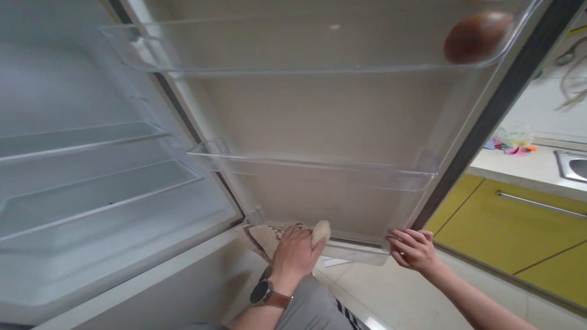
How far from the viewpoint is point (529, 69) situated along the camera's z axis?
163 millimetres

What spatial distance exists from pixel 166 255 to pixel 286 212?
15.20 inches

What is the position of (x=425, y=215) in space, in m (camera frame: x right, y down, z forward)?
(0.276, 0.137, 0.322)

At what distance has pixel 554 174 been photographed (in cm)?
51.0

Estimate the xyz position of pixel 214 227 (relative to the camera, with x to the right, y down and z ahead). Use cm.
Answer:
(-25.5, 27.7, 63.3)

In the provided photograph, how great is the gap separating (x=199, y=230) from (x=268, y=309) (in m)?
0.440

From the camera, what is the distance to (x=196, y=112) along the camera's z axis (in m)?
0.355

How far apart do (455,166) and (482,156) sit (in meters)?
0.791

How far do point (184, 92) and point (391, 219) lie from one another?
0.501 m

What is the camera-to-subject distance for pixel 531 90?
2.254 feet

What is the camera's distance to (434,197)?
0.952ft

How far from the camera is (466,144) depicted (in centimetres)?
22.5

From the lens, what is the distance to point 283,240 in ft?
1.251

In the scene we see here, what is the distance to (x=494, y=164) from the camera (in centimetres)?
62.9

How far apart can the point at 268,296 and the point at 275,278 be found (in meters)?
0.040

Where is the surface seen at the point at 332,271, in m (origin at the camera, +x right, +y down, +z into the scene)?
(0.226, 0.825, 0.946)

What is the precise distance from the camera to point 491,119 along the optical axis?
0.651ft
